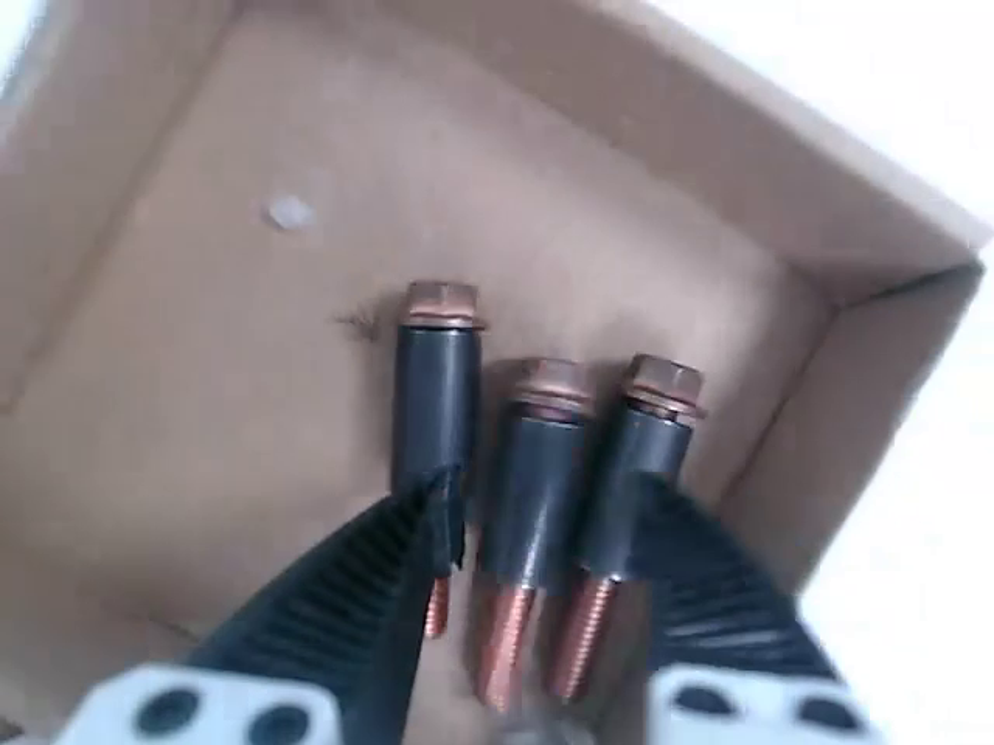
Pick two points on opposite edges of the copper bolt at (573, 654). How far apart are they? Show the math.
Physical span ≈ 3.1 cm
Edge pixels: (559, 699), (599, 579)
Span in the image = √((599 - 559)² + (699 - 579)²) = 126 px
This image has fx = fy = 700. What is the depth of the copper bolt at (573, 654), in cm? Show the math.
Distance from the camera = focal length · physical span / span in the image = 700 · 3.1 / 126 = 17.2 cm
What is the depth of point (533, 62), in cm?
15.4
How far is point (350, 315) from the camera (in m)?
0.17
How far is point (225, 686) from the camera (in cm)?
7.6
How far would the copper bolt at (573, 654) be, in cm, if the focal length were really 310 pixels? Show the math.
Distance from the camera = focal length · physical span / span in the image = 310 · 3.1 / 126 = 7.6 cm
